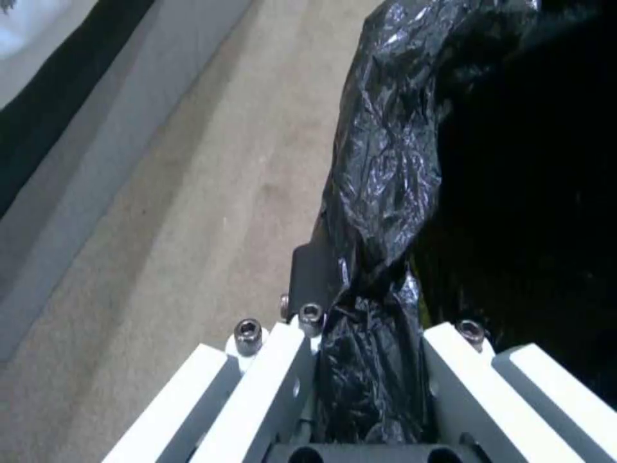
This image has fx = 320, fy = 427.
- Could you estimate how far the bag at <399, 160> is from the camera?
- Approximately 10.6 cm.
- Looking at this photo, is the spot at <92, 387> farther from the camera than the spot at <517, 28>?
- Yep.
- Find the distance between the spot at <140, 289> and the camera.
- About 48.5 cm.
- What's the camera depth reading for the spot at <87, 443>?
- It's roughly 39.7 cm from the lens.
- Guess how far the spot at <431, 27> is from the lens.
- Around 11.7 cm.
